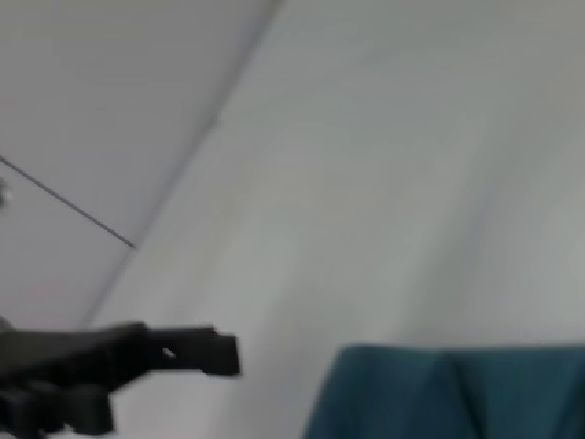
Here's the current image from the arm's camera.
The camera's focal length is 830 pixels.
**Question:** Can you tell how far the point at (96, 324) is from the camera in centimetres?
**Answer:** approx. 94.8 centimetres

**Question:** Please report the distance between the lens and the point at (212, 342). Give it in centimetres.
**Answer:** approx. 40.7 centimetres

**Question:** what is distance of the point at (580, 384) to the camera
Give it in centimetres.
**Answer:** approx. 30.4 centimetres

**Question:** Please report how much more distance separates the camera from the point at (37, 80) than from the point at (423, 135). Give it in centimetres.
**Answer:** approx. 35.6 centimetres

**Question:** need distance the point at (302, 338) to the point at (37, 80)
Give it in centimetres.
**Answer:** approx. 54.6 centimetres

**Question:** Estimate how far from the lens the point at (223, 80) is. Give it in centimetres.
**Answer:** approx. 106.7 centimetres

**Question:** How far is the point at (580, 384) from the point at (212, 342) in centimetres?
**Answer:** approx. 17.5 centimetres

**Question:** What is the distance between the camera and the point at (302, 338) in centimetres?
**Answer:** approx. 55.7 centimetres

